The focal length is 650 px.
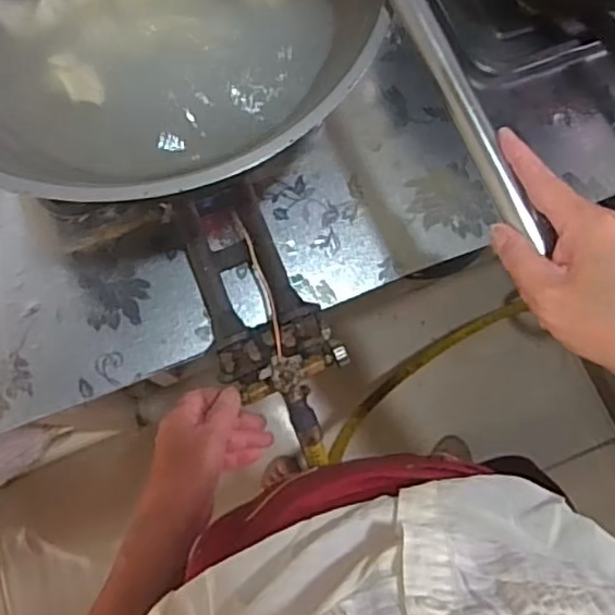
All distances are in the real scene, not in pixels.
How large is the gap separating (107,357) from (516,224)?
15.27 inches

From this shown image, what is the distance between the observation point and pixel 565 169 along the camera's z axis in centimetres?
67.7

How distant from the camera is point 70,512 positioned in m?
1.353

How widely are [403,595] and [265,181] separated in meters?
0.435

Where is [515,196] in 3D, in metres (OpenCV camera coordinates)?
(0.125, -0.069, 0.391)

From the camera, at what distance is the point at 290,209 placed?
2.114 ft

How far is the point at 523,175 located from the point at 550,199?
0.079 ft

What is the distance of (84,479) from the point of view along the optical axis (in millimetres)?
1373

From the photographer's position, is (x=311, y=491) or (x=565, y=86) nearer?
(x=311, y=491)

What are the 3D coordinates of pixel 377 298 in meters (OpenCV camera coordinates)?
(0.145, -0.028, 1.392)

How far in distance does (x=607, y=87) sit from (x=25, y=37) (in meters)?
0.609

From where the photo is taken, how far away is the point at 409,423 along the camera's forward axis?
136.0 centimetres

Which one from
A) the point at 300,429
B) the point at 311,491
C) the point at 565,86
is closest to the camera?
the point at 311,491

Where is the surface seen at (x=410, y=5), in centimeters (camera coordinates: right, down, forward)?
(6.8, -19.7, 39.7)

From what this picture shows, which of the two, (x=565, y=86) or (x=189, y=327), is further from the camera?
(x=565, y=86)

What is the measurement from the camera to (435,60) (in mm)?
396

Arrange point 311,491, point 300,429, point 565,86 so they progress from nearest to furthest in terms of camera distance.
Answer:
point 311,491, point 300,429, point 565,86

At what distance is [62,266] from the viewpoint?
0.624 meters

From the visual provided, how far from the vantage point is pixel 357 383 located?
4.662 ft

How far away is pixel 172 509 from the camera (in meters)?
0.486

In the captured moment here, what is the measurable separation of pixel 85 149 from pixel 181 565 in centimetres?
30.6

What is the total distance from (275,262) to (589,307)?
0.310 meters
